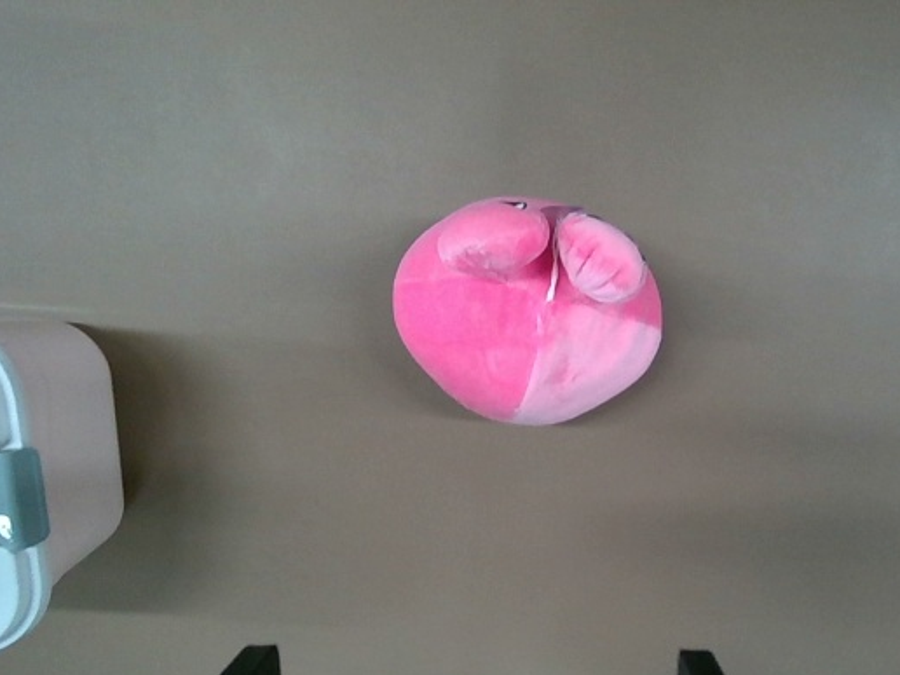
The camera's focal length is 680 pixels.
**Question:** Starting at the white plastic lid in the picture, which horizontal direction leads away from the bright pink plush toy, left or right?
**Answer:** left

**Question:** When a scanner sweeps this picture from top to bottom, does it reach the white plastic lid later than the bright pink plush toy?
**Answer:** yes

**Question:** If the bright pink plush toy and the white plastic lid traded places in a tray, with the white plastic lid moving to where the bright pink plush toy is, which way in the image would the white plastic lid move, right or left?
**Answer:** right

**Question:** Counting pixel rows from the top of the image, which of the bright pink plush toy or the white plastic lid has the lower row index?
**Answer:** the bright pink plush toy

